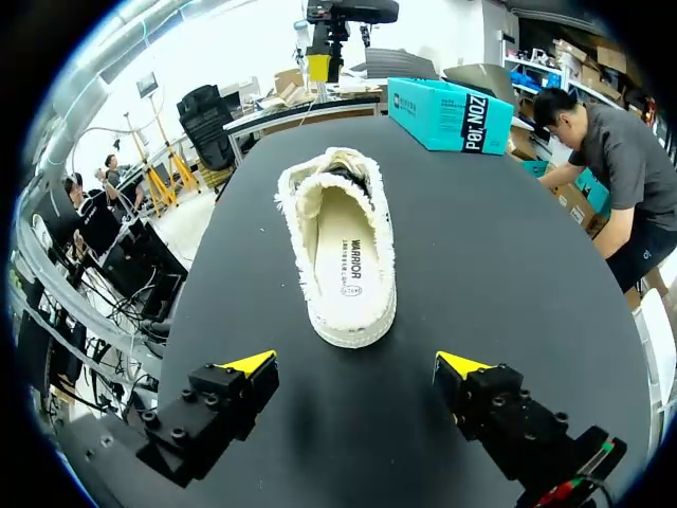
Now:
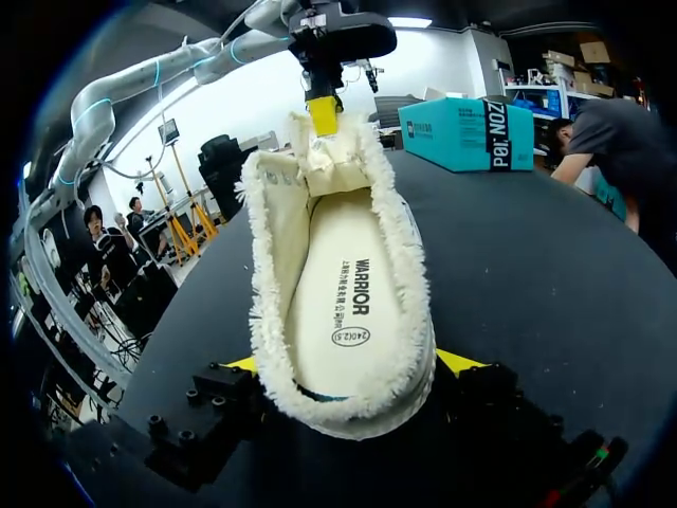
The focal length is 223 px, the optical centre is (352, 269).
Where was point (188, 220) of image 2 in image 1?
[165, 170]
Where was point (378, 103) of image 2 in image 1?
[368, 54]
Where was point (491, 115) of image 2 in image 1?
[471, 107]
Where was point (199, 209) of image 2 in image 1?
[176, 157]
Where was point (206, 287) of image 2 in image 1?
[229, 245]
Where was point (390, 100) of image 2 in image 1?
[381, 52]
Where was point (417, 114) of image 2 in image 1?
[404, 91]
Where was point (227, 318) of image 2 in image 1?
[256, 268]
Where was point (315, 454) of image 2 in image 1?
[330, 345]
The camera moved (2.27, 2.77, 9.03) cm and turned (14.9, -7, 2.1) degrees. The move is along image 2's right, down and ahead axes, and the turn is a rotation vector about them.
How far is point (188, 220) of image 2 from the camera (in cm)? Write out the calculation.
Match in image 1: (165, 170)
Lens distortion: too large to triangulate
Depth: about 264.9 cm
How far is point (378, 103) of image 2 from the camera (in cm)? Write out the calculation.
Match in image 1: (368, 54)
Lens distortion: too large to triangulate
Depth: about 228.5 cm
